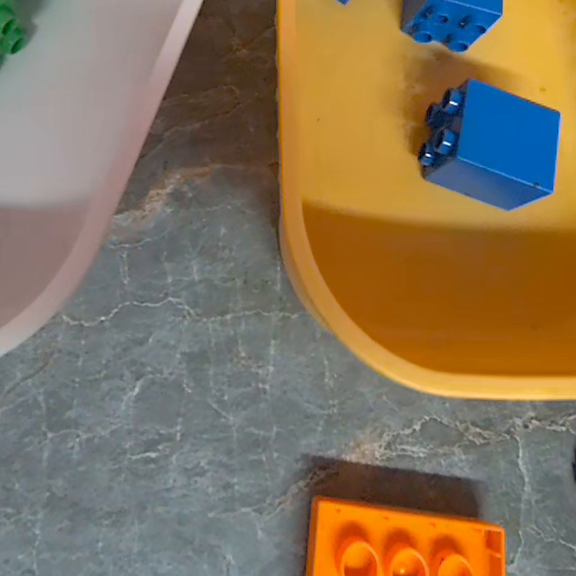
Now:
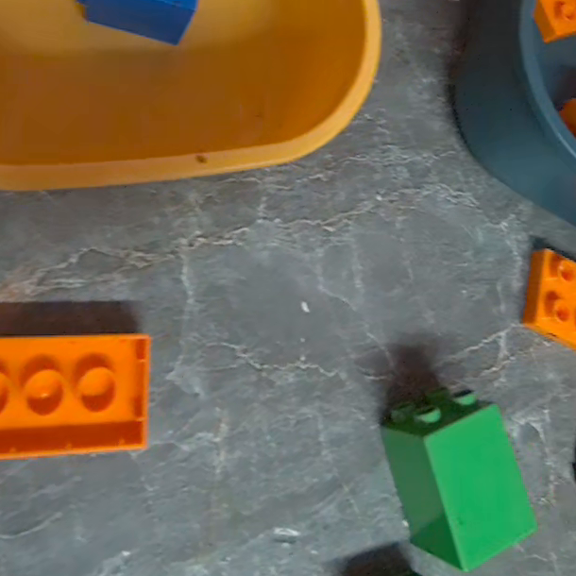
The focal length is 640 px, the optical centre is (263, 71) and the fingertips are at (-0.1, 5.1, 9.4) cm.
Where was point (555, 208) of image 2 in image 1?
out of view
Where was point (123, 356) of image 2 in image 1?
[476, 545]
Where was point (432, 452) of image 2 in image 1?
out of view
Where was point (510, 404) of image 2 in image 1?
out of view
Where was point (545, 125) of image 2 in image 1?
out of view
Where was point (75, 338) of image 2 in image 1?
[433, 518]
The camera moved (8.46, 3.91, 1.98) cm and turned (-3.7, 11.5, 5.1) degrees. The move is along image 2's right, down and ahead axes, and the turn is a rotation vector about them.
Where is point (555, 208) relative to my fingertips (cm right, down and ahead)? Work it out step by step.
Same point in image 1: out of view, so can't triangulate
Depth by eye ≈ 27.6 cm
Right of the camera ≈ 12.6 cm
Down from the camera ≈ 5.5 cm
Offset = (right, down, depth) - fingertips = (12.6, 5.5, 27.6) - (-0.1, 5.1, 9.4) = (12.7, 0.4, 18.2) cm
Would the fingertips close on that exact spot? no
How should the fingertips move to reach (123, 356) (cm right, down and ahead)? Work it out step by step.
Same point in image 1: (476, 545)
Lens distortion: small
Corrected for the turn = (476, 545) rotated by (3.7, -11.5, -5.1) degrees = (370, 450)
Shift in x = 370 - 123 = 247 px
Pixels from centre = 370 - 263 = 107 px
Depth = (focal length * move right - pixels from centre * move ahead) / shift = (640 * 8.46 - 107 * 1.98) / 247 = (5414.4 - 211.86) / 247 = 5202.54 / 247 = 21.1 cm
Right of the camera ≈ -4.6 cm
Down from the camera ≈ 8.8 cm
Offset = (right, down, depth) - fingertips = (-4.6, 8.8, 21.1) - (-0.1, 5.1, 9.4) = (-4.5, 3.7, 11.7) cm
Would the fingertips close on that exact spot? no
